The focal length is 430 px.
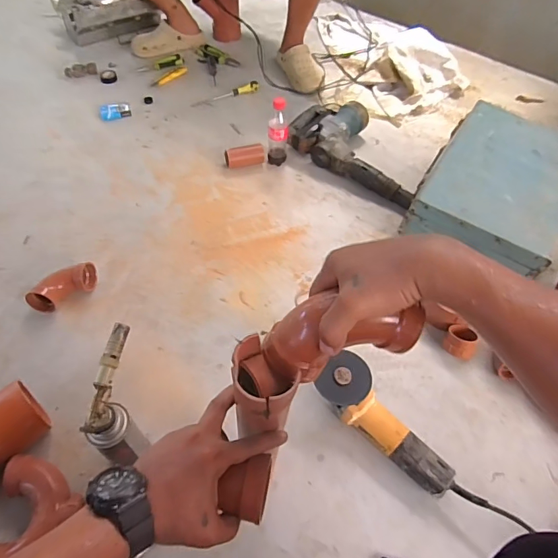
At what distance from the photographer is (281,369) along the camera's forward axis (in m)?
0.396

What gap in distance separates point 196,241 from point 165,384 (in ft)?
1.187

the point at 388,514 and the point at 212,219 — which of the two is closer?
the point at 388,514

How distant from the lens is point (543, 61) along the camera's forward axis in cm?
168.0

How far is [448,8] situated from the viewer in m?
1.852

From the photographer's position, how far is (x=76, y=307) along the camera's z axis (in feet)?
2.875

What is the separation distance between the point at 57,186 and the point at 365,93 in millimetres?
984

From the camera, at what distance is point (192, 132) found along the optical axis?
1261mm

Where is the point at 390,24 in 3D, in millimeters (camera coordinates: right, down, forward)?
(428, -988, 1689)

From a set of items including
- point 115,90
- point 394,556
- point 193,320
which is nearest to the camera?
point 394,556

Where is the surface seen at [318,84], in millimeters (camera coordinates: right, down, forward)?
(127, -633, 1401)

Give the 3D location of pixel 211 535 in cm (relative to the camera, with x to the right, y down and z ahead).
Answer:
(-6.0, 22.7, 37.7)

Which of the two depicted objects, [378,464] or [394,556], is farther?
[378,464]

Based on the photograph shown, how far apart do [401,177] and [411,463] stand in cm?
78.2

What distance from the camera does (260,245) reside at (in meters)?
1.016

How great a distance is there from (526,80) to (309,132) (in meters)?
0.816

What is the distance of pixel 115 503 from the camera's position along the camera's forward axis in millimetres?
339

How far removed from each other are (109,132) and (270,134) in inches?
19.23

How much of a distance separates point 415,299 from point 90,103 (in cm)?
131.5

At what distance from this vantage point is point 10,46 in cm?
149.5

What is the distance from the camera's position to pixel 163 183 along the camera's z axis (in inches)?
44.75

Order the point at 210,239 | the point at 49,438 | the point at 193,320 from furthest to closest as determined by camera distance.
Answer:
the point at 210,239 → the point at 193,320 → the point at 49,438
